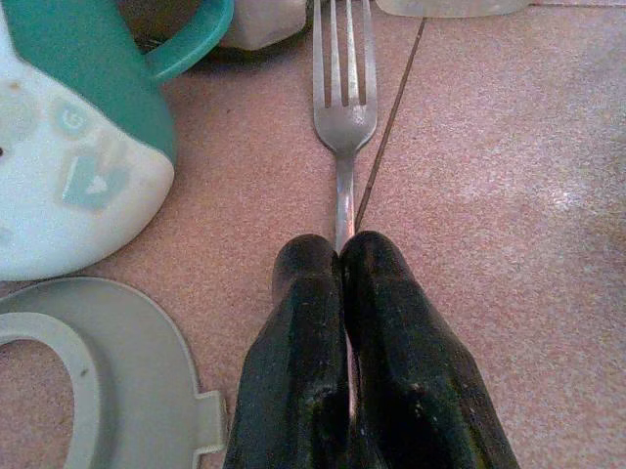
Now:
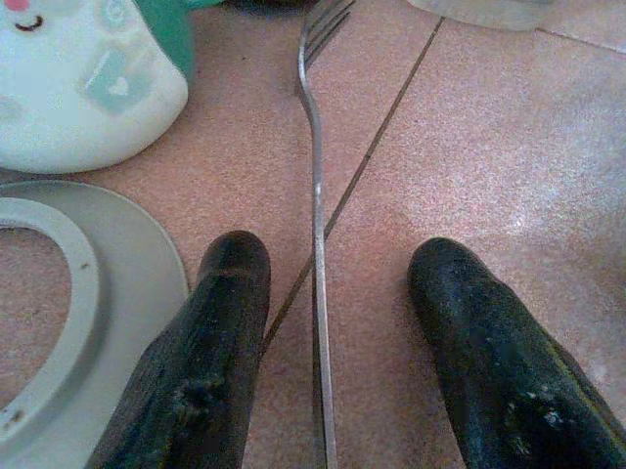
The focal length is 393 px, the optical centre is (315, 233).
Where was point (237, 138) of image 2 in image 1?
[232, 197]
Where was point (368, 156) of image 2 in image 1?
[369, 188]
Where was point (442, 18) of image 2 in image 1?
[424, 19]
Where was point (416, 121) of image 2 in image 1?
[414, 138]
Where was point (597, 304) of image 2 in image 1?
out of view
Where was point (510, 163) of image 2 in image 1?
[526, 163]
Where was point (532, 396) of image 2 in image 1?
on the gripper
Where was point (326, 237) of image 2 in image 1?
moved
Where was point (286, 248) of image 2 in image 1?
moved
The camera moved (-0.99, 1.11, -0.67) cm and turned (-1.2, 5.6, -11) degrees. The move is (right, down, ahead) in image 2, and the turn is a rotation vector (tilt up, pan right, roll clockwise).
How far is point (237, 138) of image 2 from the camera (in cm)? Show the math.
Same point in image 1: (232, 197)
Lens distortion: small
Corrected for the turn = (232, 197) rotated by (1.2, -5.6, 11) degrees = (200, 168)
Parallax in x = 200 − 237 = -37 px
Pixels from centre = 200 − 315 = -115 px
Depth = (focal length × move right − pixels from centre × move ahead) ÷ parallax = (393 × (-0.99) − (-115) × (-0.67)) ÷ (-37) = (-389.07 − 77.05) ÷ (-37) = -466.12 ÷ (-37) = 12.6 cm
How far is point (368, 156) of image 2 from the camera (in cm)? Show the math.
Same point in image 1: (369, 188)
Lens distortion: small
Corrected for the turn = (369, 188) rotated by (1.2, -5.6, 11) degrees = (339, 188)
Parallax in y = 188 − 156 = 32 px
Pixels from centre = 188 − 233 = -45 px
Depth = (focal length × move down − pixels from centre × move ahead) ÷ parallax = (393 × 1.11 − (-45) × (-0.67)) ÷ 32 = (436.23 − 30.15) ÷ 32 = 406.08 ÷ 32 = 12.7 cm
